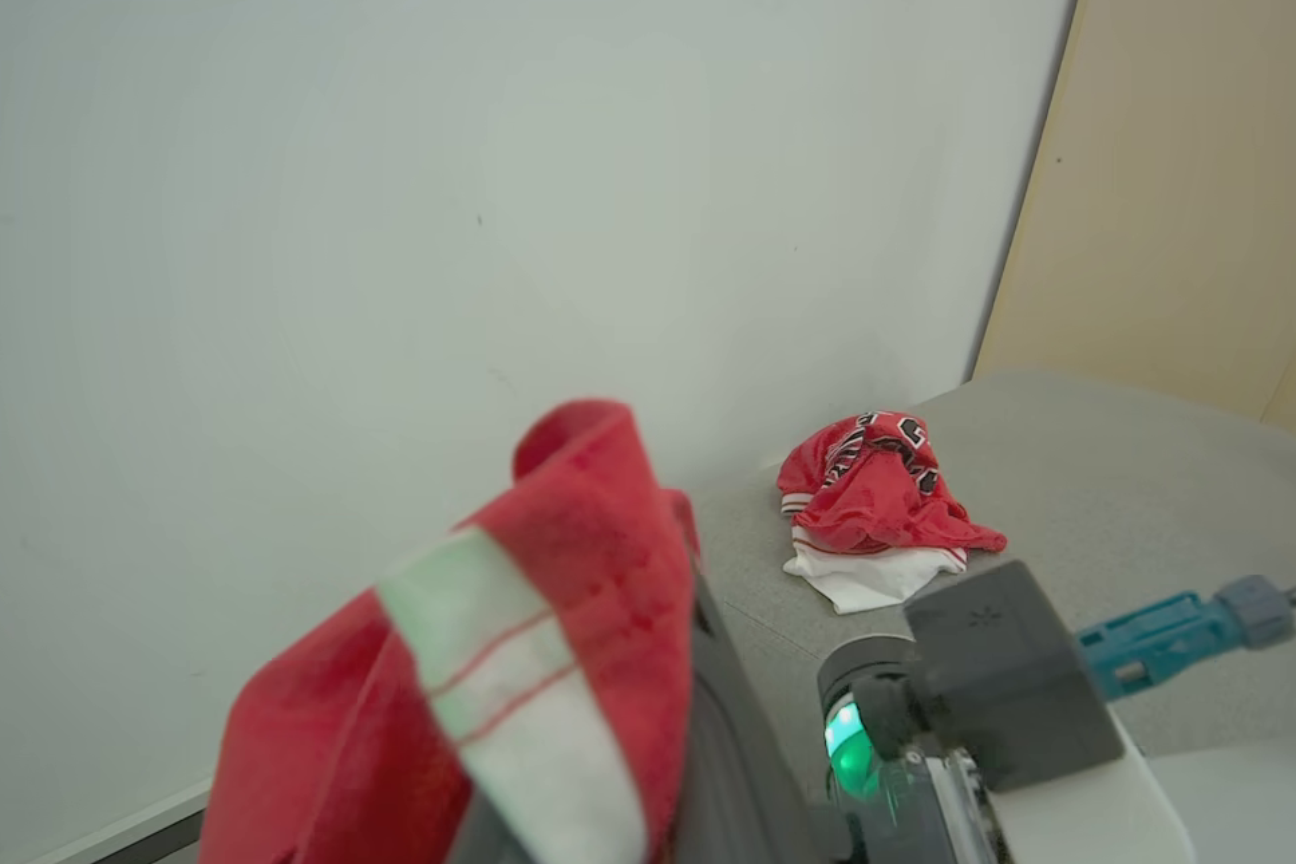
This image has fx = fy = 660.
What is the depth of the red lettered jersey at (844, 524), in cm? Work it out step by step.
Physical span ≈ 14.5 cm
Edge pixels: (791, 553), (941, 474)
Apparent span = √((941 − 791)² + (553 − 474)²) = 170 px
Distance = focal length × physical span / apparent span = 660 × 14.5 / 170 = 56.3 cm
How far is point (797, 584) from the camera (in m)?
0.56
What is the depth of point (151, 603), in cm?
56.6
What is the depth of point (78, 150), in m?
0.43
